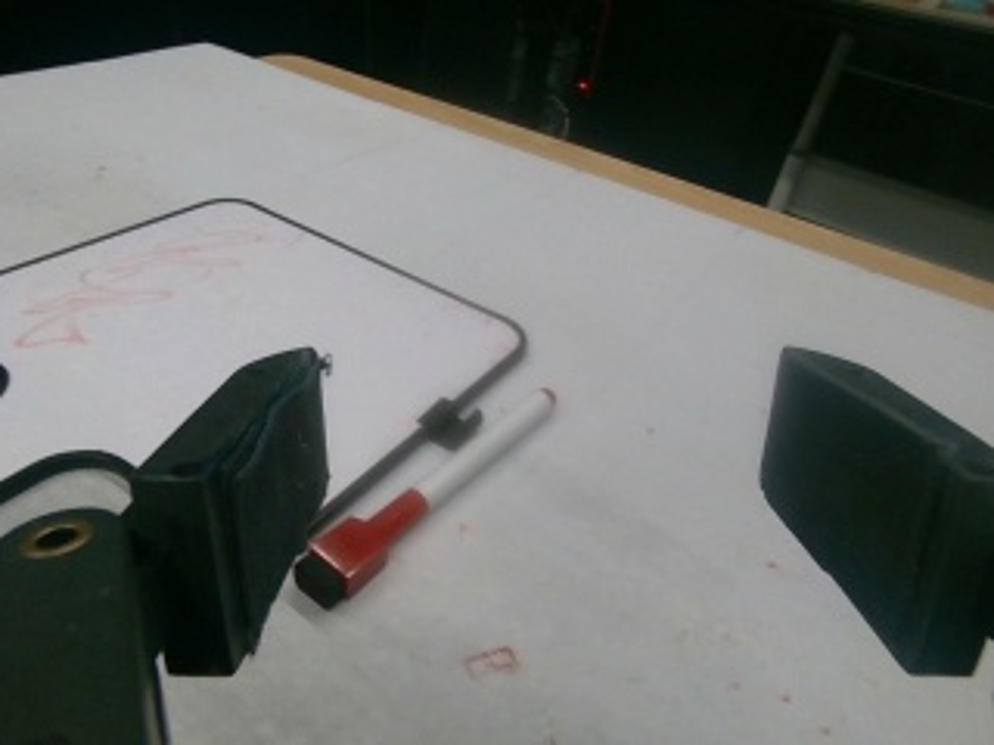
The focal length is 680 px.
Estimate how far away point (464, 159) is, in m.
0.470
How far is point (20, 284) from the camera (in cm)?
28.7
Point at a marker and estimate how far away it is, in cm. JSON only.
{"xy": [346, 560], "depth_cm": 19.1}
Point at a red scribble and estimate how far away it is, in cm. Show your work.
Location: (138, 280)
Edge pixels: (17, 341), (240, 229)
Size in the image = √((240 - 17)² + (341 - 229)²) = 250 px
True size ≈ 11.7 cm
Depth = focal length × true size / size in the image = 680 × 11.7 / 250 = 31.8 cm
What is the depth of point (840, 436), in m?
0.082
